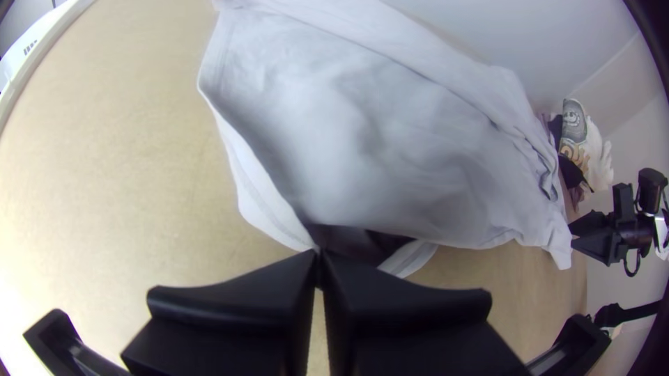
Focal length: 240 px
Is the spot at (x=339, y=246) out past 7 centimetres from the camera? Answer: Yep.
Checking: how far is the spot at (x=383, y=48) from my camera right now? Roughly is fine. Use a full sentence. Answer: The z-distance from the camera to the spot at (x=383, y=48) is 22 centimetres.
what depth is the spot at (x=463, y=95) at
Roughly is fine. Use a full sentence. Answer: The distance from the camera to the spot at (x=463, y=95) is 24 centimetres.
Tell me the distance from the viewpoint to the spot at (x=368, y=192). Roughly is fine. Use a full sentence. Answer: The distance from the camera to the spot at (x=368, y=192) comes out to 15 centimetres.
Between the spot at (x=339, y=246) and the spot at (x=410, y=150), what's the distance? Roughly is fine. Use a full sentence. Answer: As the crow flies, the spot at (x=339, y=246) to the spot at (x=410, y=150) is 10 centimetres.
